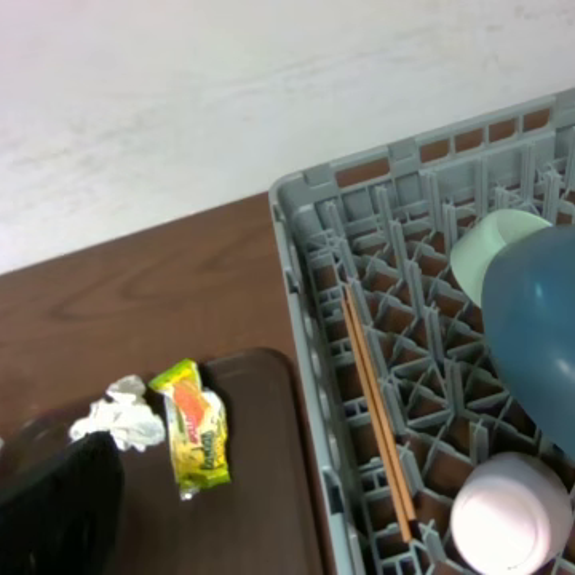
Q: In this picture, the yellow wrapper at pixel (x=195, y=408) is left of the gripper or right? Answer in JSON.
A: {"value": "left"}
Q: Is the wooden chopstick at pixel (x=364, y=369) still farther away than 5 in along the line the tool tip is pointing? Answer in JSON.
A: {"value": true}
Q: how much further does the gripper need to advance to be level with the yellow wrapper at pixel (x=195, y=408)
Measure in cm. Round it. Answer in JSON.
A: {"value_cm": 32}
